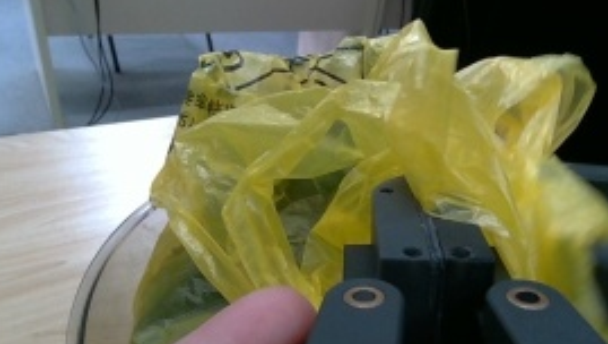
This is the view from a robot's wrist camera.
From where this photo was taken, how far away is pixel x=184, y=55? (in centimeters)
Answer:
It's roughly 228.8 cm from the lens.
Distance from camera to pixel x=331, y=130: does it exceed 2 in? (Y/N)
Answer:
Y.
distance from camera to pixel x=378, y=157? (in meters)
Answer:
About 0.127 m from the camera.
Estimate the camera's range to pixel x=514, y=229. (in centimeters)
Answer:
Maybe 9.1 cm.
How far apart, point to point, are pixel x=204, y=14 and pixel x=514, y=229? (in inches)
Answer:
About 65.3 in.
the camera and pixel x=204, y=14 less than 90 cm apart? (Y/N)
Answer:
N.
